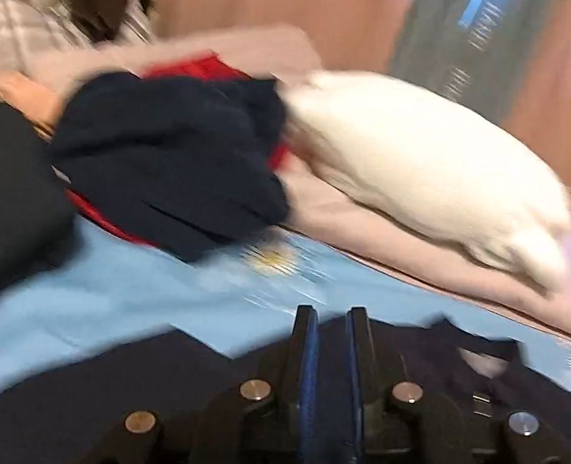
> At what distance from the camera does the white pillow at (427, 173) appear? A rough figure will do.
The depth is 58 centimetres.
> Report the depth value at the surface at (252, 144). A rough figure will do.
I'd estimate 52 centimetres.
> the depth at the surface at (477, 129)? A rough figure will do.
64 centimetres, roughly.
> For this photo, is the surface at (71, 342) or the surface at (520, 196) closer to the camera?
The surface at (71, 342), by the look of it.
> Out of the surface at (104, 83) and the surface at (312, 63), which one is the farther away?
I'd go with the surface at (312, 63).
